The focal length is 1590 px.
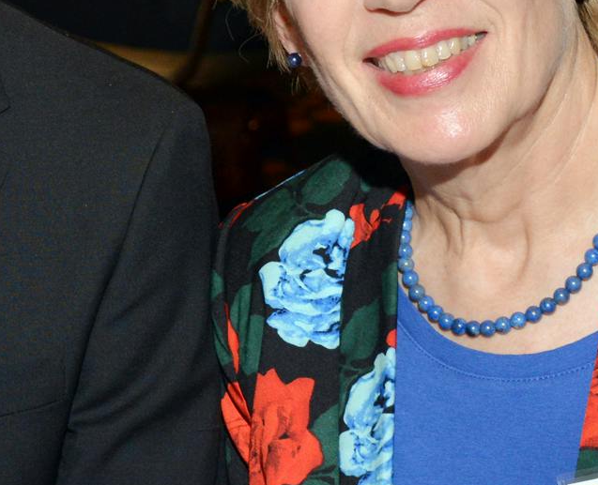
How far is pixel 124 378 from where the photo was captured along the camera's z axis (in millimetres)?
1606

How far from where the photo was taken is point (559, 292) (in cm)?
171

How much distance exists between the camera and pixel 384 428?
1.73 meters

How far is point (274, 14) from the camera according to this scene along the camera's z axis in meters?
1.81

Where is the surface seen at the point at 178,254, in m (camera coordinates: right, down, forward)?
(-0.12, 0.01, 1.65)

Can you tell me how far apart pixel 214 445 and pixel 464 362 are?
0.28 metres

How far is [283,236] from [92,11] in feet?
5.83

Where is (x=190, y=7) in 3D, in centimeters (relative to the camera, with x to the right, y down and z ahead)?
(-24, -51, 345)

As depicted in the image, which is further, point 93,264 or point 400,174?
point 400,174

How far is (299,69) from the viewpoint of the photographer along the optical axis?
1849 millimetres

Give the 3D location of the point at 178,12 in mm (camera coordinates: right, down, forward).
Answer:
(-262, -504, 3464)

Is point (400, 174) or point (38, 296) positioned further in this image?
point (400, 174)

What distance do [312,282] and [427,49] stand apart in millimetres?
329

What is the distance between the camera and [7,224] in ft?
5.17

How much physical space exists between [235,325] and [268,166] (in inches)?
106

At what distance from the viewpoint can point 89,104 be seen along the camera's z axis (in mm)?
1632

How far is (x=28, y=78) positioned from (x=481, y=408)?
59 centimetres

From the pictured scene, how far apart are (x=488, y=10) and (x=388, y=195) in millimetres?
319

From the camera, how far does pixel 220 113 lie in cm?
422

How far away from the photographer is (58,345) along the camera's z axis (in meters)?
1.57
